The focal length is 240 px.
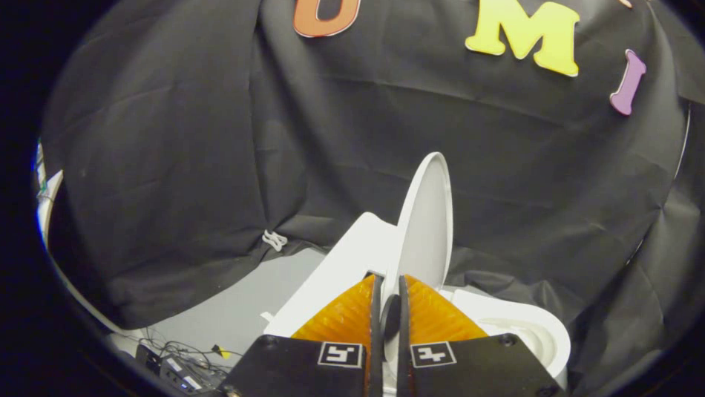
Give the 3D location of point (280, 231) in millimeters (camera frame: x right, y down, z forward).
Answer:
(-391, 203, 1245)

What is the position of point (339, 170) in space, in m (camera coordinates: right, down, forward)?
(-0.061, -0.147, 1.095)

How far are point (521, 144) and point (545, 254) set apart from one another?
24.51 inches

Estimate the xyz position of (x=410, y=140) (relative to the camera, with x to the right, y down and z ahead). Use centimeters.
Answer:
(21.5, -25.3, 86.9)

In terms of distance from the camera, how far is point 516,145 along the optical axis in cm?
68.1

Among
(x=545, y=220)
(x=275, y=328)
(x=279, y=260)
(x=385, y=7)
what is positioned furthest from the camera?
(x=279, y=260)

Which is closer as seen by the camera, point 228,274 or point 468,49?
point 468,49

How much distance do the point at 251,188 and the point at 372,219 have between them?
31.99 inches

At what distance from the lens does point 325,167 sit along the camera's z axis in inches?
43.94

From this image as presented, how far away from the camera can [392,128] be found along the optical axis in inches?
34.31

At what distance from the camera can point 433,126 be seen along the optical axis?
31.17 inches

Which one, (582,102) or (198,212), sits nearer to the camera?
(582,102)

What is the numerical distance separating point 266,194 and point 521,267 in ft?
4.472

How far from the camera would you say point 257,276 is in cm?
94.1

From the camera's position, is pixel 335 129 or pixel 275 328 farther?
pixel 335 129

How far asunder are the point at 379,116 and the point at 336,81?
248 mm

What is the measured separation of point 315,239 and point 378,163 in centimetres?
57.5

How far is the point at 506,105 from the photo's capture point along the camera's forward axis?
0.616 metres

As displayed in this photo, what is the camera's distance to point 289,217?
1283 millimetres

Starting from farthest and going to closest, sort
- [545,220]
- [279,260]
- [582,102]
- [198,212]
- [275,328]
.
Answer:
[279,260], [198,212], [545,220], [582,102], [275,328]

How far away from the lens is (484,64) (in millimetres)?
565

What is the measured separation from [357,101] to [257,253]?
908 millimetres

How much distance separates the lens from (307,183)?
122.3 centimetres
